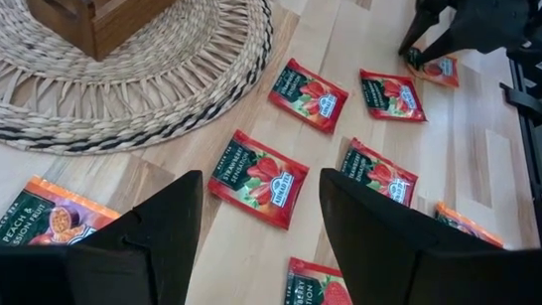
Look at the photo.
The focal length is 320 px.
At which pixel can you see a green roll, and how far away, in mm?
There isn't a green roll in this view.
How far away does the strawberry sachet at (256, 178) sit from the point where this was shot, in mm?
279 millimeters
